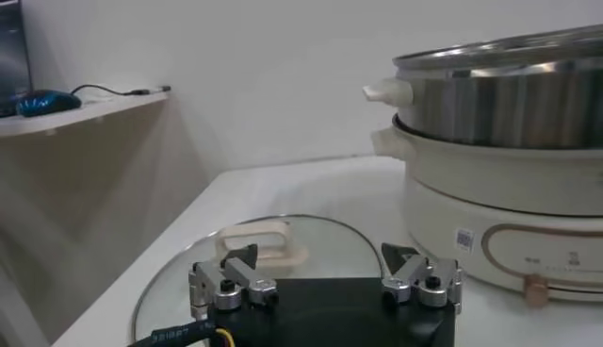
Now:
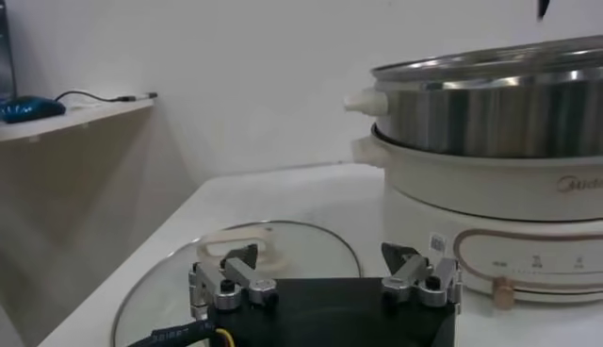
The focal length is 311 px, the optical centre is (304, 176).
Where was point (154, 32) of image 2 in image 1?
[166, 24]
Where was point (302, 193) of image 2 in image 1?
[317, 187]
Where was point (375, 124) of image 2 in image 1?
[396, 115]
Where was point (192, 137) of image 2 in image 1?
[205, 130]
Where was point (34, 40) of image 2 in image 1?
[49, 34]
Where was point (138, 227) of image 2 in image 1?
[151, 221]
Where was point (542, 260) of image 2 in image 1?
[579, 257]
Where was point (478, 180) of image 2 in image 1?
[511, 172]
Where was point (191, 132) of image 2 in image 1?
[204, 125]
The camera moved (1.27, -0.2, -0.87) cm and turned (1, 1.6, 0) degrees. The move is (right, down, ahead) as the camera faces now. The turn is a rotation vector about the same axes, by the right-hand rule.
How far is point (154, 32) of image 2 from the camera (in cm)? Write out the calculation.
In image 1: (166, 24)
Lens distortion: small
Corrected for the turn = (166, 24) rotated by (-1, -1.6, 0) degrees = (157, 29)
Shift in x = 157 - 154 = 3 px, too small to triangulate
Depth ≈ 66.6 cm
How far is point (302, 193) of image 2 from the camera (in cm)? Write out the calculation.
In image 1: (317, 187)
Lens distortion: small
Corrected for the turn = (317, 187) rotated by (-1, -1.6, 0) degrees = (308, 192)
Shift in x = 308 - 302 = 6 px, too small to triangulate
Depth ≈ 60.0 cm
